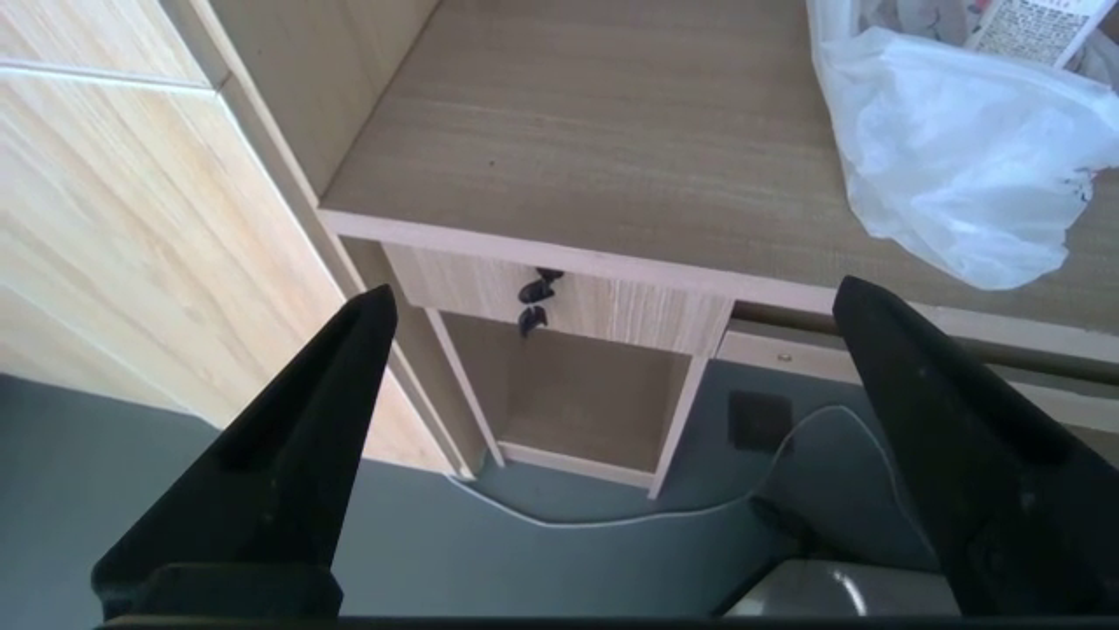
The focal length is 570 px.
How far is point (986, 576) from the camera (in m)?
0.083
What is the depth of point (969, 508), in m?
0.087
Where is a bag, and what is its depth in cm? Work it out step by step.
Location: (976, 132)
Edge pixels: (936, 266), (968, 51)
Apparent span = √((968 − 936)² + (266 − 51)²) = 217 px
Physical span ≈ 12.6 cm
Distance = focal length × physical span ÷ apparent span = 570 × 12.6 ÷ 217 = 33.1 cm
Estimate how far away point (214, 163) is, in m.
0.387
